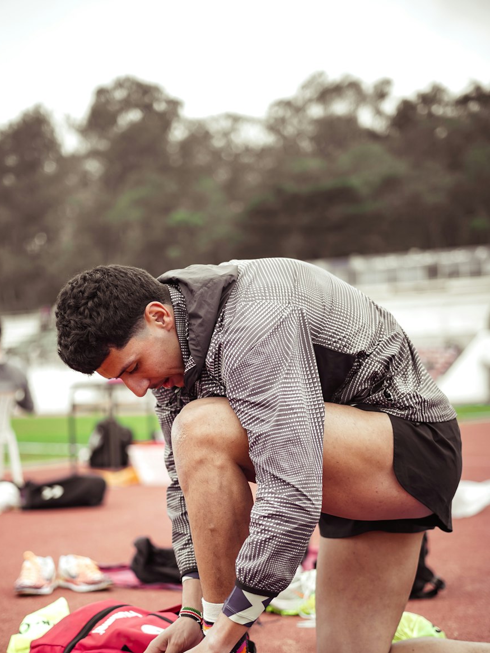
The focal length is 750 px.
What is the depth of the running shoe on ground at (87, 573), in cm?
457.4
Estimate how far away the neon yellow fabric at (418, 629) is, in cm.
323.0
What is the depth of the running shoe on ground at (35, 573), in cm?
446.1
